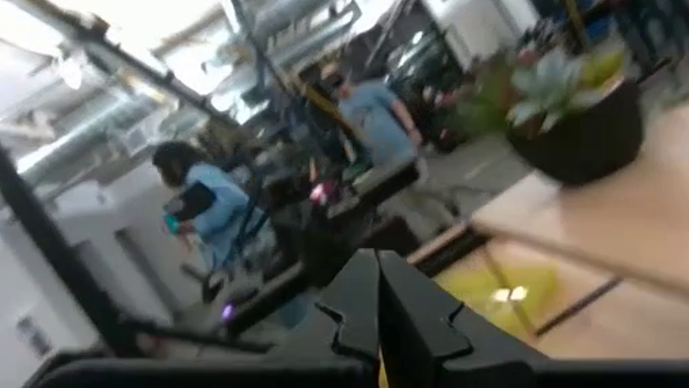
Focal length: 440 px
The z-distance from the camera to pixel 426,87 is 5.67 meters.
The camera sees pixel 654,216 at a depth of 0.25 meters.
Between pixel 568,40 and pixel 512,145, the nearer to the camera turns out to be pixel 512,145.
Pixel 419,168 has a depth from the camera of 1.29 meters.
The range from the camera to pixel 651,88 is 4.23 meters.
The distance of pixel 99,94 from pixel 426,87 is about 3.87 meters.
